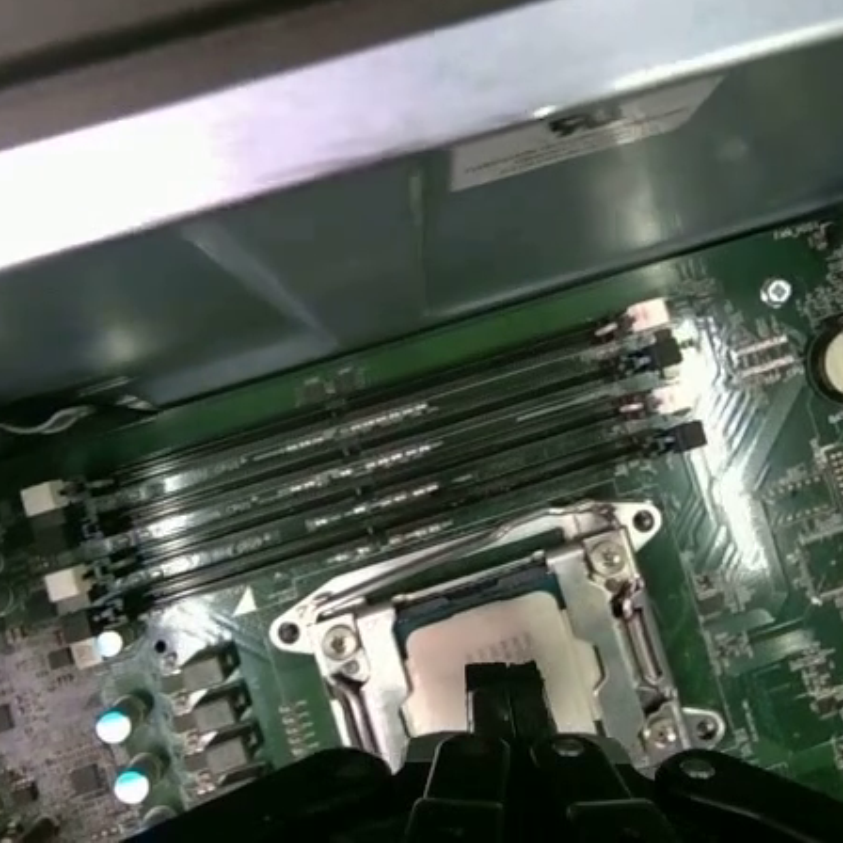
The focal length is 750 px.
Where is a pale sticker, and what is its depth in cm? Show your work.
Location: (580, 132)
Opposite edges: (453, 167), (708, 96)
Span in the image = sqrt((708 - 453)^2 + (167 - 96)^2) = 265 px
Physical span ≈ 3.1 cm
Depth = focal length * physical span / span in the image = 750 * 3.1 / 265 = 8.8 cm
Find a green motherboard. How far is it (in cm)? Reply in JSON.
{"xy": [747, 386], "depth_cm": 19.5}
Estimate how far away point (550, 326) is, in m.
0.19
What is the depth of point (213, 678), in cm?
18.0
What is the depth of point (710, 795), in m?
0.10
